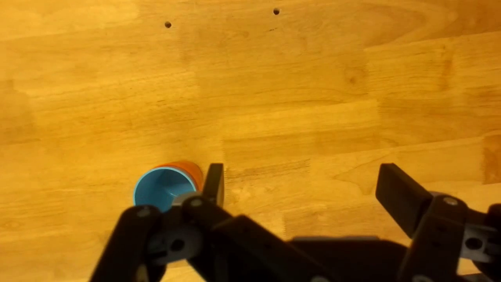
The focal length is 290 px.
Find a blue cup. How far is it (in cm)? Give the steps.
Location: (162, 187)
Endpoints: (134, 203), (198, 167)
Size in the image = sqrt((198 - 134)^2 + (203 - 167)^2) = 73 px
Real size ≈ 10.1 cm
Depth = focal length * real size / size in the image = 290 * 10.1 / 73 = 40.1 cm
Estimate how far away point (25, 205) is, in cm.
46.3
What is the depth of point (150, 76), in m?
0.435
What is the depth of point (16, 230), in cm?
46.8
